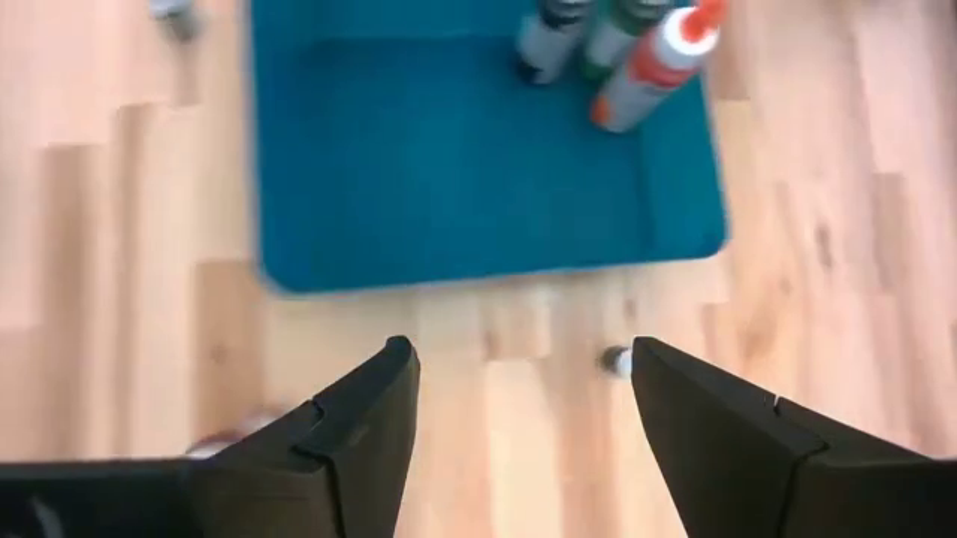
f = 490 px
Q: Where is the red-capped food coloring bottle located at x=669, y=53 relative to my fingertips, in my own frame, in inches?
A: right: 3.5 / up: 2.9 / forward: 7.1
